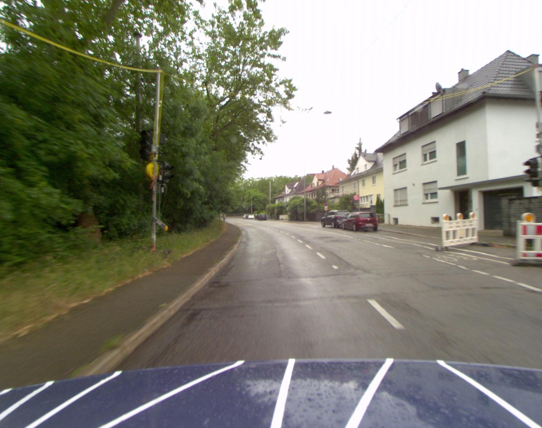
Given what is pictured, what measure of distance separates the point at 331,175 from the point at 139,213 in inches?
2336

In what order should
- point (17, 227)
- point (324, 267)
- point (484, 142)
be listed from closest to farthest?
point (17, 227)
point (324, 267)
point (484, 142)

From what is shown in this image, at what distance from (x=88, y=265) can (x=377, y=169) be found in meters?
39.2

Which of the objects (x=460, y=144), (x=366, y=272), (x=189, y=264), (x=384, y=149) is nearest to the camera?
(x=366, y=272)

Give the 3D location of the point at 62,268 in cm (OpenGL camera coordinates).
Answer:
(-452, -118, -672)

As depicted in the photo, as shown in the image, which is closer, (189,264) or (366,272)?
(366,272)

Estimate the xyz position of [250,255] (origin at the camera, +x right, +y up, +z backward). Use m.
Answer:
(-0.76, -1.67, -11.85)

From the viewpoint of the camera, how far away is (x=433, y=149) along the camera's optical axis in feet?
66.7

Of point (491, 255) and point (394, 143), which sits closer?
point (491, 255)

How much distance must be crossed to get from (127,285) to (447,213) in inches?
776

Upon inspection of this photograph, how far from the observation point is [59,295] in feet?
16.3

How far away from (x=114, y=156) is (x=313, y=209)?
40.7 meters

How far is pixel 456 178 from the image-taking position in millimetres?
18055

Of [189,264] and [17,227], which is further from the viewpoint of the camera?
[189,264]

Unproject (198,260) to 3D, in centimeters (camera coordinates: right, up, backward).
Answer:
(-243, -159, -1018)

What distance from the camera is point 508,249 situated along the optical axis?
31.9 ft

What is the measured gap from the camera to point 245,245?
1555cm

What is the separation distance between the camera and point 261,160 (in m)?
23.7

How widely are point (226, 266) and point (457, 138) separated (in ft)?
56.6

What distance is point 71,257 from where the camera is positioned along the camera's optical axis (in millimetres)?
7260

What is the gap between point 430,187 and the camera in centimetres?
2084

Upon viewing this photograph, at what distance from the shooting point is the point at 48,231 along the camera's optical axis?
22.8 ft

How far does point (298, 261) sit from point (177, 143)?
241 inches
